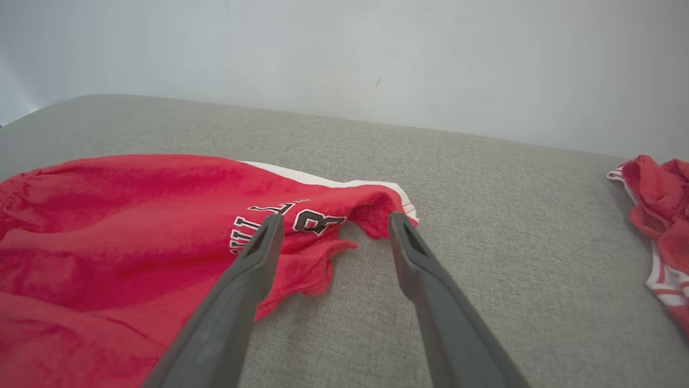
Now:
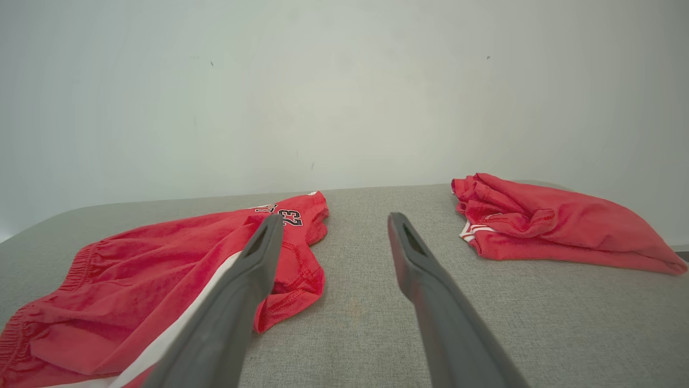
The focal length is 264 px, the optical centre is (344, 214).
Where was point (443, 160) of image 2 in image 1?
[577, 109]
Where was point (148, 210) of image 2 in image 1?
[153, 117]
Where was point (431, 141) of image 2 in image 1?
[571, 76]
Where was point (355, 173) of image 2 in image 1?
[437, 103]
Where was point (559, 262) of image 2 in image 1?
out of view
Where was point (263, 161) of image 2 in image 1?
[312, 65]
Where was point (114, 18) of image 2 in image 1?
out of view
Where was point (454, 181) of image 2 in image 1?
[640, 166]
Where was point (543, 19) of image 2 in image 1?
out of view
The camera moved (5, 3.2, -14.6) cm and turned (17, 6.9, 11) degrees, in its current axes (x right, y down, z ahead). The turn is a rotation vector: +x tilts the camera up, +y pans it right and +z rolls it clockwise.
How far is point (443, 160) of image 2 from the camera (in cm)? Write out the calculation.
In image 1: (577, 109)
Lens distortion: too large to triangulate
Depth ~ 61.7 cm
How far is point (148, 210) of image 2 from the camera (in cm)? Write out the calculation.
In image 1: (153, 117)
Lens distortion: small
With the camera's turn undone = (153, 117) rotated by (-17, -6.9, -11) degrees = (101, 236)
Disparity in x = 101 - 148 = -47 px
Pixels from centre = 101 - 344 = -243 px
Depth = (focal length * move right - pixels from centre * move ahead) / disparity = (264 * 5 - (-243) * (-14.6)) / (-47) = (1320 - 3547.8) / (-47) = -2227.8 / (-47) = 47.4 cm
